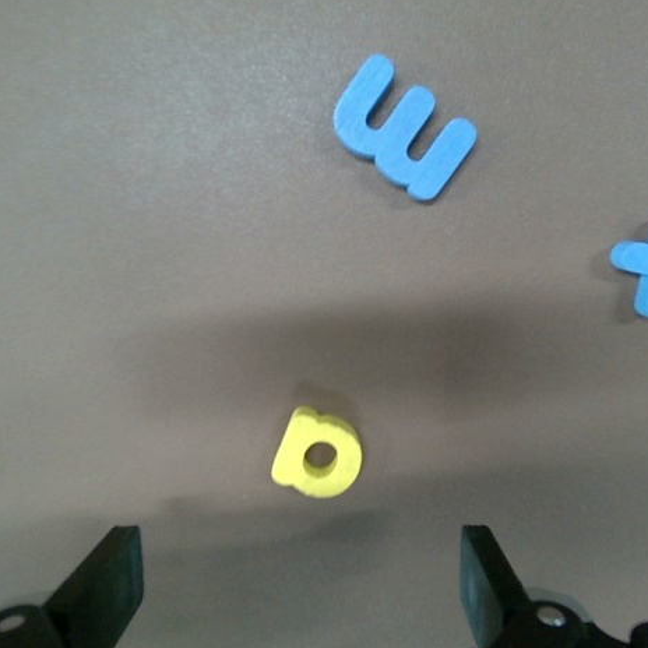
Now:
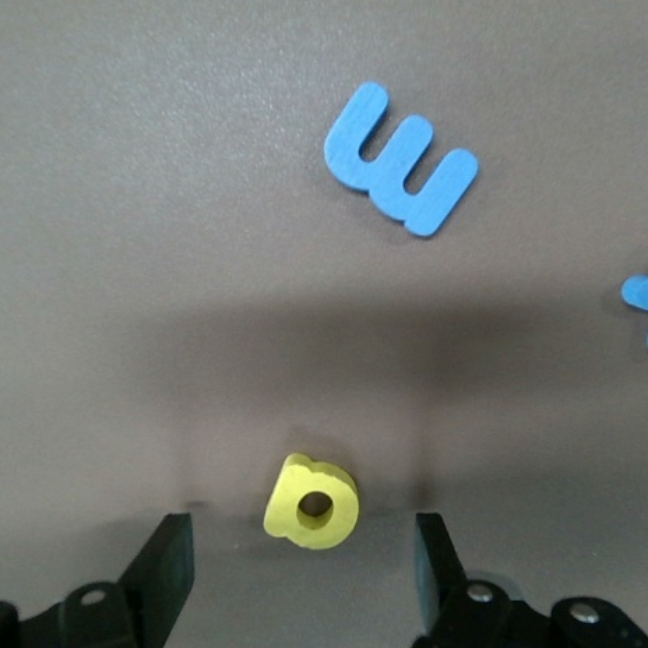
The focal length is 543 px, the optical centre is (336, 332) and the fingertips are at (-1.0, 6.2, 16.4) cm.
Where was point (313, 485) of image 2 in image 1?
[319, 435]
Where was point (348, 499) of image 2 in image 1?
[352, 449]
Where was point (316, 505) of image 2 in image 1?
[321, 457]
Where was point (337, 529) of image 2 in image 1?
[340, 478]
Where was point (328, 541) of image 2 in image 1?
[332, 489]
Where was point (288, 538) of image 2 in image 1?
[294, 486]
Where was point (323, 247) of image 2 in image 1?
[331, 211]
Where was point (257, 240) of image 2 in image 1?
[270, 204]
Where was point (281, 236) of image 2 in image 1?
[292, 200]
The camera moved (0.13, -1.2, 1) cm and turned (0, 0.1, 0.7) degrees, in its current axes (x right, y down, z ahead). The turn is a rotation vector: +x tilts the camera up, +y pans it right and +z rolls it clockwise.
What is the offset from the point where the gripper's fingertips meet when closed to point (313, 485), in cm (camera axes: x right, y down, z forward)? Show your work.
In image 1: (319, 435)
Lens distortion: small
Without the rotation = (319, 435) rotated by (0, -0.1, -0.7) degrees = (319, 435)
Disparity in y = 435 - 485 = -50 px
Pixels from centre = 435 - 332 = 103 px
Depth = (focal length × move down - pixels from centre × move ahead) / disparity = (543 × (-1.2) - 103 × 1) / (-50) = (-651.6 - 103) / (-50) = -754.6 / (-50) = 15.1 cm
Right of the camera = (x - centre x) × depth / focal length = (313 - 336) × 15.1 / 543 = -0.6 cm
Down from the camera = (y - centre y) × depth / focal length = (485 - 332) × 15.1 / 543 = 4.3 cm
From the fingertips = (right, down, depth) - fingertips = (-0.6, 4.3, 15.1) - (-1.0, 6.2, 16.4) = (0.4, -1.9, -1.3) cm
Between the fingers? no
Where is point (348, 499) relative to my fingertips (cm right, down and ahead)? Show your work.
In image 1: (352, 449)
Lens distortion: small
Without the rotation = (352, 449) rotated by (0, -0.1, -0.7) degrees = (352, 449)
Disparity in y = 449 - 499 = -50 px
Pixels from centre = 449 - 332 = 117 px
Depth = (focal length × move down - pixels from centre × move ahead) / disparity = (543 × (-1.2) - 117 × 1) / (-50) = (-651.6 - 117) / (-50) = -768.6 / (-50) = 15.4 cm
Right of the camera = (x - centre x) × depth / focal length = (348 - 336) × 15.4 / 543 = 0.3 cm
Down from the camera = (y - centre y) × depth / focal length = (499 - 332) × 15.4 / 543 = 4.7 cm
From the fingertips = (right, down, depth) - fingertips = (0.3, 4.7, 15.4) - (-1.0, 6.2, 16.4) = (1.3, -1.5, -1.0) cm
Between the fingers? maybe
